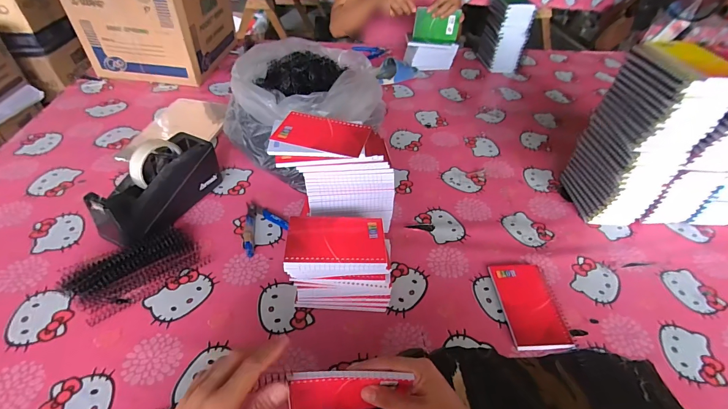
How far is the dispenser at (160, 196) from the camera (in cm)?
57.3
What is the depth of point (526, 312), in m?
0.501
